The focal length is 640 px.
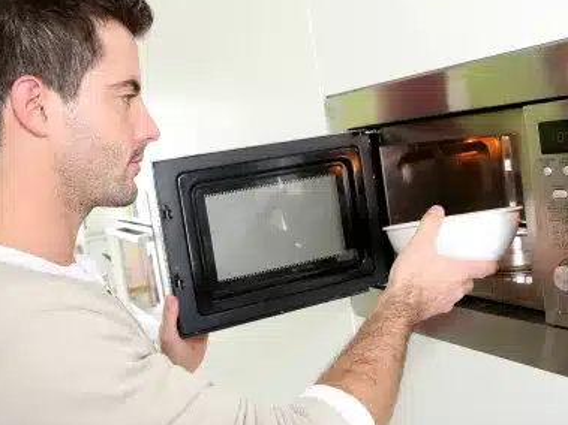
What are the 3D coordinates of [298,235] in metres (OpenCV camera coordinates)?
(0.02, 0.03, 0.94)

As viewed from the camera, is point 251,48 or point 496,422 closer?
point 496,422

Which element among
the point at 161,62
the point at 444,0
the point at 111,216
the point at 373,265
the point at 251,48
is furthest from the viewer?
the point at 111,216

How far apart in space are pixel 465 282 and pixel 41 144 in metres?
0.56

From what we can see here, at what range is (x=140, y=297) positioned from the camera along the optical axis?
2.09 metres

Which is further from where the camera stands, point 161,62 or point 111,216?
point 111,216

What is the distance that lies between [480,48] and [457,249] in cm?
24

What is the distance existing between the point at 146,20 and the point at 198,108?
552 mm

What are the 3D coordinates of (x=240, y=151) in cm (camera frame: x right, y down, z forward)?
(-6, -8, 83)

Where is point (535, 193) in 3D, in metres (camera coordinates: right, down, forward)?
(0.29, -0.02, 0.72)

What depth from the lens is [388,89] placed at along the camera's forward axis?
0.89 meters

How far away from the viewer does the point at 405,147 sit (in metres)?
0.95

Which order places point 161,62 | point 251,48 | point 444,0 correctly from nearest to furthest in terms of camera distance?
point 444,0 → point 251,48 → point 161,62

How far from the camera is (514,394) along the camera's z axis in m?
0.79

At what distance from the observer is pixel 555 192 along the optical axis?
693 mm

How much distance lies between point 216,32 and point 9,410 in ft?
2.91

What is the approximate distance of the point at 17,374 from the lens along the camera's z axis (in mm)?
636

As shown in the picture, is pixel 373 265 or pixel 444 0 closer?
pixel 444 0

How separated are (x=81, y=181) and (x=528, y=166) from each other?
55 cm

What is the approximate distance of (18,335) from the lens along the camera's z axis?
0.65 metres

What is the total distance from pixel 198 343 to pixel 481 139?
57cm

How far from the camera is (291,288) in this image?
35.0 inches

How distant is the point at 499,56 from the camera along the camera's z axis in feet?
2.35
